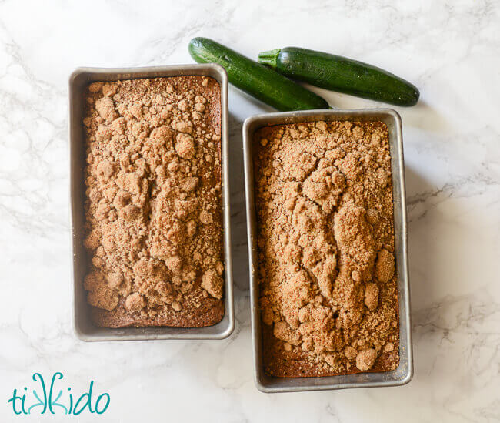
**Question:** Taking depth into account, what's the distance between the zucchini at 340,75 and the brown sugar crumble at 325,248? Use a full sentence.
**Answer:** The zucchini at 340,75 and the brown sugar crumble at 325,248 sit about 17 cm from each other.

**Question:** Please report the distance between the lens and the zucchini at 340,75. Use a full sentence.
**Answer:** The zucchini at 340,75 is at a depth of 56 cm.

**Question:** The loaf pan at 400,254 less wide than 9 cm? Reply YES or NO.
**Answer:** NO.

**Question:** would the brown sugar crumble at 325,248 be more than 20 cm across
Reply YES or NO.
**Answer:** NO.

